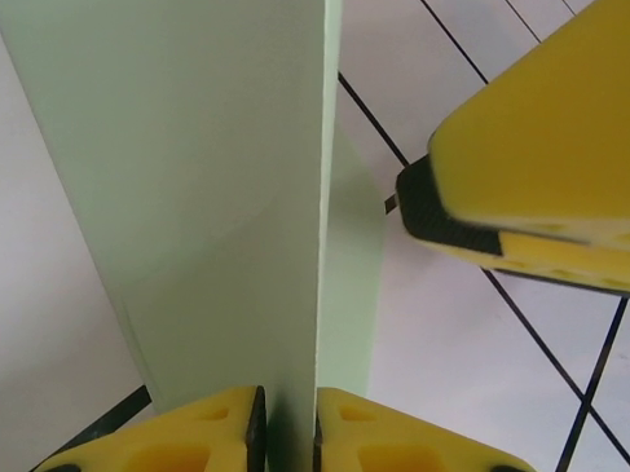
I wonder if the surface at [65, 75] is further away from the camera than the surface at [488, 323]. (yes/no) no
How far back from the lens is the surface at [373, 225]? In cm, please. 16.9
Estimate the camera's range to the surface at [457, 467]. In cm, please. 6.6
